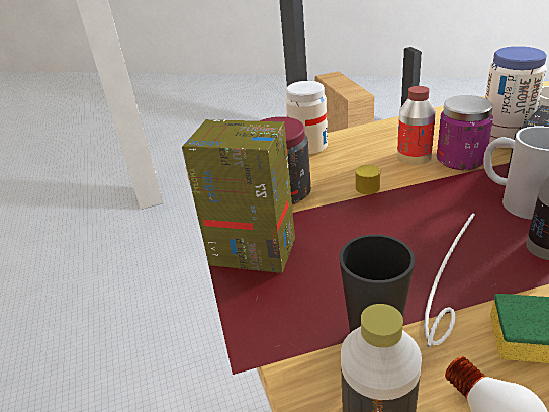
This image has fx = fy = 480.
how far between the cup at (375, 265) and the mug at (528, 165)
(in mm)
Answer:
269
Estimate how far from the lens the spot at (379, 335) is. (in mm)
Answer:
332
Which one is more in the foreground, the mug at (528, 165) or the bottle at (379, 380)?
Answer:
bottle
please estimate depth for the cup at (375, 265)
(in mm)
Answer:
464
